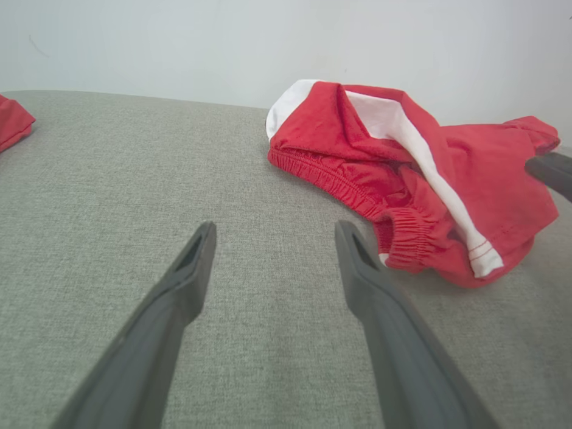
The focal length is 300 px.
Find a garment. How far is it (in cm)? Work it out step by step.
Pixel: (432, 178)
Endpoints: (268, 155), (556, 213)
Size in pixels = sqrt((556 - 268)**2 + (213 - 155)**2) = 294 px
Physical size ~ 21.4 cm
Depth = focal length * physical size / size in pixels = 300 * 21.4 / 294 = 21.8 cm
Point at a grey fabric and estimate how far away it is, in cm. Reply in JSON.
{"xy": [132, 168], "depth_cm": 25.6}
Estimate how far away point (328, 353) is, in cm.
16.5
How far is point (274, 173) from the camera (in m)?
0.275
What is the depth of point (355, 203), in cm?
23.9
